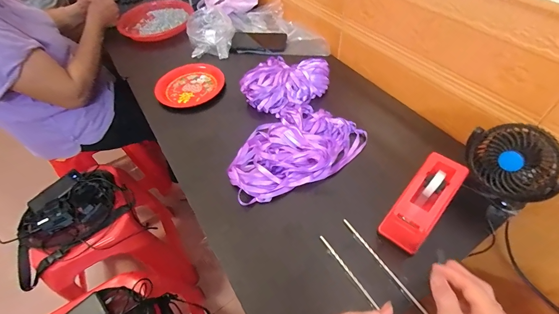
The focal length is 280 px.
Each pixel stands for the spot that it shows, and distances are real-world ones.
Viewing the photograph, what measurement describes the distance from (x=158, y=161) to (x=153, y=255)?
1.377ft

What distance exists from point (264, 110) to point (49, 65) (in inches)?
24.12

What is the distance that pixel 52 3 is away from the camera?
5.066 ft

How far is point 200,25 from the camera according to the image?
2.846ft

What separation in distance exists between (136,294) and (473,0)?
2.909 feet

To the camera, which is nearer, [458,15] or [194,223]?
[458,15]

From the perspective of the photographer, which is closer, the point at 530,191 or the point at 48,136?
the point at 530,191

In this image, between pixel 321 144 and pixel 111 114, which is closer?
pixel 321 144

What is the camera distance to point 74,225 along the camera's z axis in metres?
0.826

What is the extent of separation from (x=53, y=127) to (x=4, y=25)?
298mm

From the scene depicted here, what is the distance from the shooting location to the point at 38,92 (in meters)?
0.807

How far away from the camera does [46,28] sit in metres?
0.884

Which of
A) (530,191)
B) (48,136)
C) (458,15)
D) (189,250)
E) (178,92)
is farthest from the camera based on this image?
(189,250)

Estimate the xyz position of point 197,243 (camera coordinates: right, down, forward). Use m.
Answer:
(-0.361, 0.379, 1.249)

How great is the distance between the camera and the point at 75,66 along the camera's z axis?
2.820ft

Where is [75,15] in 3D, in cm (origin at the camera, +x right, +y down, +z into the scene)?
(-76.0, -52.7, 105.9)

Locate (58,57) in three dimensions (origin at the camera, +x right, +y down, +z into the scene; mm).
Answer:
(-687, -309, 884)

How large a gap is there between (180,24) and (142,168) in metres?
0.692

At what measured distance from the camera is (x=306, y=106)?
633 millimetres

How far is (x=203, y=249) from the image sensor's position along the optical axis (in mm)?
1245

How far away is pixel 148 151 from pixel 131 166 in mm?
490

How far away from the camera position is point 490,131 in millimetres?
426

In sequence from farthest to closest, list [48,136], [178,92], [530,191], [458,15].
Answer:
[48,136]
[178,92]
[458,15]
[530,191]
